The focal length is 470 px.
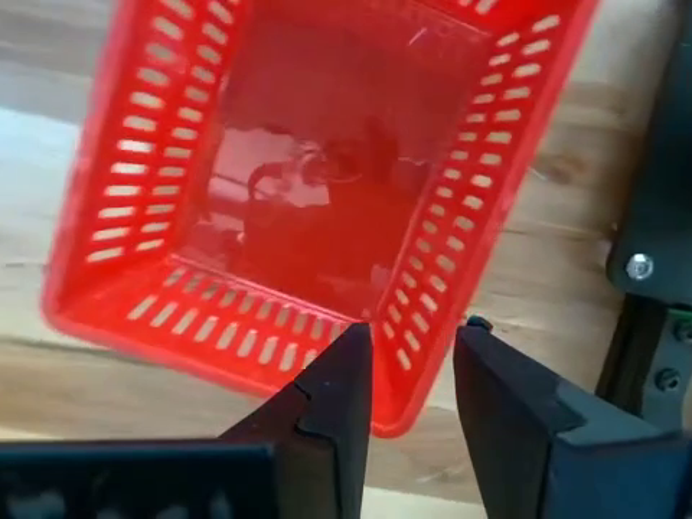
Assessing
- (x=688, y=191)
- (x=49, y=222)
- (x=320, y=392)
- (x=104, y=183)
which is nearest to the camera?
(x=320, y=392)

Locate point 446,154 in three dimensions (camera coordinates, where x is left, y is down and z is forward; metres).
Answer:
(-0.039, -0.041, 0.181)

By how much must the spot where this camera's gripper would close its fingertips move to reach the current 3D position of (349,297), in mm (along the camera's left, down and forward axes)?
(15, -3, 84)

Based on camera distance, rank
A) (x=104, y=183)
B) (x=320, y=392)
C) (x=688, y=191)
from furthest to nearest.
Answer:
(x=688, y=191), (x=104, y=183), (x=320, y=392)

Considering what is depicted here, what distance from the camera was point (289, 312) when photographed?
0.611 feet

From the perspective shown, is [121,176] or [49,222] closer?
[121,176]

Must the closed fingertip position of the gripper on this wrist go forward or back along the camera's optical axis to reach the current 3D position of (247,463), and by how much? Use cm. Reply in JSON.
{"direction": "back", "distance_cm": 7.4}

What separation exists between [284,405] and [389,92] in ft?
0.464

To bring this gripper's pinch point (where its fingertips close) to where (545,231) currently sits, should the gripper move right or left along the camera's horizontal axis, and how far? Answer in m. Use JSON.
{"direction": "right", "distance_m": 0.066}

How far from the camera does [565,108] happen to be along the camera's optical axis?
0.179m

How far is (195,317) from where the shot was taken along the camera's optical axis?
0.163 m

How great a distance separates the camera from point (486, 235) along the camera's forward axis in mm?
125

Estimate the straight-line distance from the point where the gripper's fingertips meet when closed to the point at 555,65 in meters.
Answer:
0.078

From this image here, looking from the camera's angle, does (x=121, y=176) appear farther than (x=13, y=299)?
No

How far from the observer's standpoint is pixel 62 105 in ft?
0.588

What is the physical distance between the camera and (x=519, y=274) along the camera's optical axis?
0.631 feet

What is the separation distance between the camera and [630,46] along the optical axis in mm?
175

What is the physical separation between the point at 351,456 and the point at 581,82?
0.173 metres

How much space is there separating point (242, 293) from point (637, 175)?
15.5 cm

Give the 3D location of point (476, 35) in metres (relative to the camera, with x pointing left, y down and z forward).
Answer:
(-0.049, -0.084, 0.172)

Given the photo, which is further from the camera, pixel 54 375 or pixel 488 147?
pixel 54 375

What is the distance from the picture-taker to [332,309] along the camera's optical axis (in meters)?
0.194

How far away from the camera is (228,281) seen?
0.190 meters

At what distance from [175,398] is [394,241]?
0.115 meters

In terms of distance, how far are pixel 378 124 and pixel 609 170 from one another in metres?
0.096

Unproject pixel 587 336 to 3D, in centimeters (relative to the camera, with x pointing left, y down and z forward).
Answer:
(-10.6, 3.4, 19.8)
